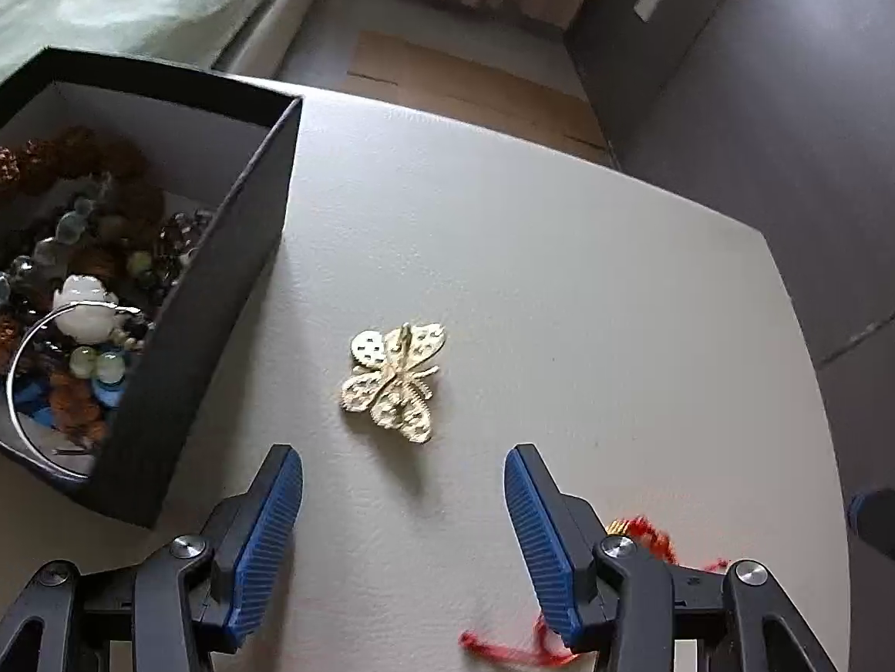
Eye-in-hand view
Give the depth of the white carved charm at (x=85, y=305) relative to the camera. Report lengths in metres.
Answer: 0.100 m
For the gold butterfly brooch at (x=395, y=379) and the white desk at (x=551, y=274), which is farther from the camera?
Answer: the white desk
how wide would u say the gold butterfly brooch at (x=395, y=379) is
Report lengths in metres.
Answer: 0.025 m
